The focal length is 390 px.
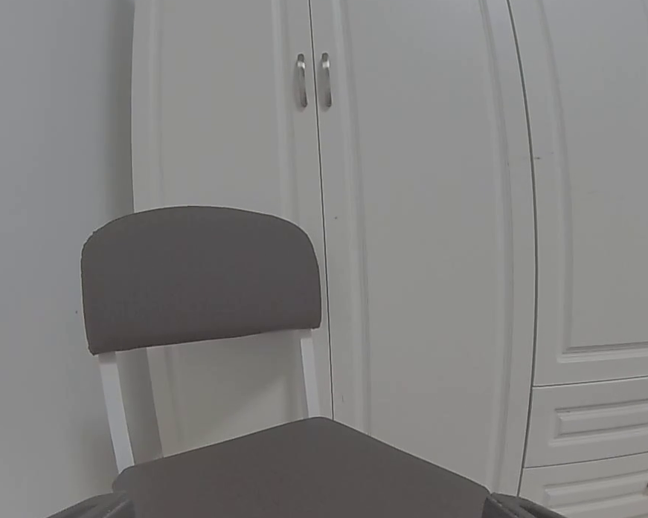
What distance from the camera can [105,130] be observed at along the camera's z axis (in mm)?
992

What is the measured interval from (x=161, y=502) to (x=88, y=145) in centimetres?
91.6

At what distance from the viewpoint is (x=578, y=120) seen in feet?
2.187

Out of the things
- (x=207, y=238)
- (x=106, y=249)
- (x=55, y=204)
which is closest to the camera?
(x=106, y=249)

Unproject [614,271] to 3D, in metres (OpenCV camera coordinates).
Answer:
(0.576, 0.009, 0.663)

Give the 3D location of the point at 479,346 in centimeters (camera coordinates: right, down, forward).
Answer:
(29.7, 16.1, 69.3)

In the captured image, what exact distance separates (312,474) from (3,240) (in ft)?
2.385

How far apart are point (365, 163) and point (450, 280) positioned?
266 mm

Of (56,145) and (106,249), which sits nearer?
(106,249)

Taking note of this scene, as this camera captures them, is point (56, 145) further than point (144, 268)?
Yes

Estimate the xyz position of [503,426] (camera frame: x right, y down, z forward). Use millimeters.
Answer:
(365, 328, 688)

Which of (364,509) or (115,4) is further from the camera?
(115,4)

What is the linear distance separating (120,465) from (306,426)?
30.0cm

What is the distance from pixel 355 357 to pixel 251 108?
20.52 inches

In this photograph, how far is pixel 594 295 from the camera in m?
0.668

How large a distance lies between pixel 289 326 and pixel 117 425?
316 mm

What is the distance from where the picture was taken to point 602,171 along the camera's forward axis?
0.663 m

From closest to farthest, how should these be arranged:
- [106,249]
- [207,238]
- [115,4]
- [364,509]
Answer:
[364,509] < [106,249] < [207,238] < [115,4]

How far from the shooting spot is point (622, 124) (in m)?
0.656

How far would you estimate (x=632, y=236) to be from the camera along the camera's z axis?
0.658 m

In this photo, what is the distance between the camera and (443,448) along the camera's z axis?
70.2 cm

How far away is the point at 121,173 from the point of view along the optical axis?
3.506ft

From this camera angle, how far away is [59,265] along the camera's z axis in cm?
78.8
